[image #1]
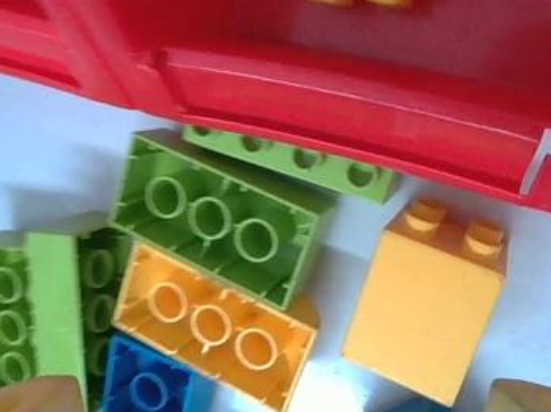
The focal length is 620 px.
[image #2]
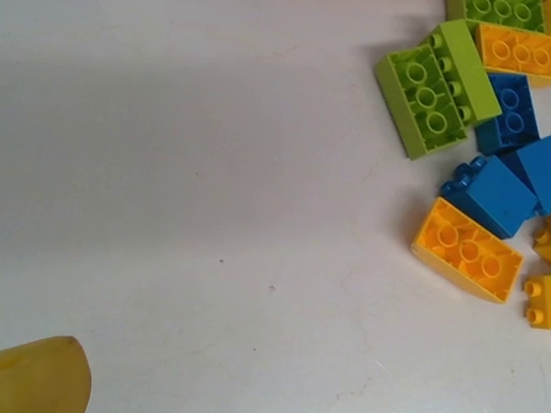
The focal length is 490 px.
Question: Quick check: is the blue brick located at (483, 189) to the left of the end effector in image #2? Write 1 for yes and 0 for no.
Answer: 0

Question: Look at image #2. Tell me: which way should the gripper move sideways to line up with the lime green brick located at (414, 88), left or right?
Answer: right

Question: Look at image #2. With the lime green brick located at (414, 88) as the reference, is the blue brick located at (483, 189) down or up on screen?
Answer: down

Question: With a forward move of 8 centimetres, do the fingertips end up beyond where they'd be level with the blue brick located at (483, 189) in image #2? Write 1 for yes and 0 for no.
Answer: 0

